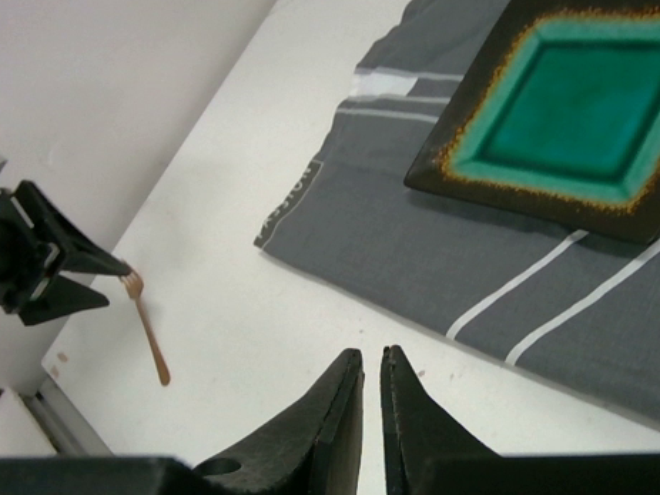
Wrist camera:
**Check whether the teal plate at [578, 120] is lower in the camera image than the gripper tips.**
No.

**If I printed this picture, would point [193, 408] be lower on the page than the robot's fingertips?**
Yes.

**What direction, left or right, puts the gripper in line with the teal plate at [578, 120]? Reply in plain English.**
Pretty sure it's right.

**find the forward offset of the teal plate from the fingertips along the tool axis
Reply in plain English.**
Estimated 27.3cm.

